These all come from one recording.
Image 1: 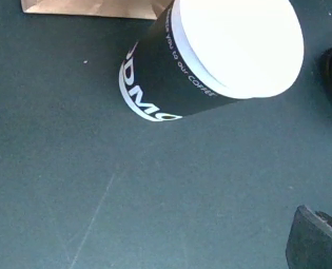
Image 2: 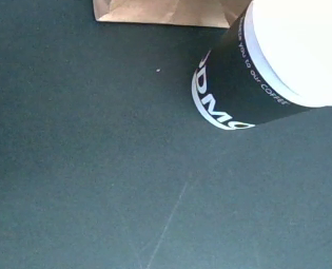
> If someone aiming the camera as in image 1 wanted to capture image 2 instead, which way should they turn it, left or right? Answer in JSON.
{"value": "left"}
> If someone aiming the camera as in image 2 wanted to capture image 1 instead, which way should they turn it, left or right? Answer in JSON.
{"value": "right"}
